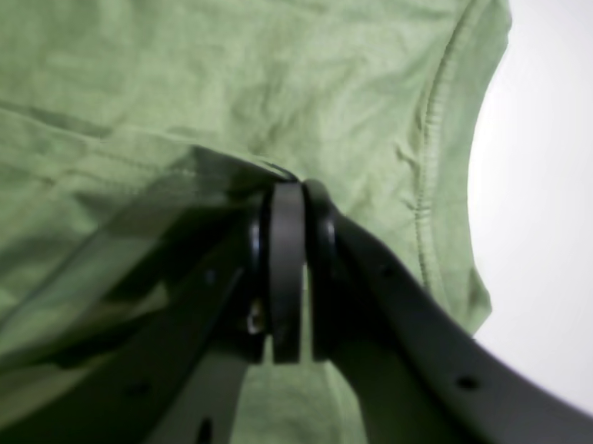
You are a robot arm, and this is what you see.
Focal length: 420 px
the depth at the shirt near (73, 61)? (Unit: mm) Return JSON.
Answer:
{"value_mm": 141}
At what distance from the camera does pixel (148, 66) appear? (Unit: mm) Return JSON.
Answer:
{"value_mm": 148}
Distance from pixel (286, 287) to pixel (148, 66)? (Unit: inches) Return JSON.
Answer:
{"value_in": 4.0}
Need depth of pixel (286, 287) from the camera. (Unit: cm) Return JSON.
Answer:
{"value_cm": 9.3}
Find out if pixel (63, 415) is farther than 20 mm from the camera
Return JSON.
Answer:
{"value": true}
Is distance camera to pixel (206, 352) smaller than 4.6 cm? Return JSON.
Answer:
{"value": false}
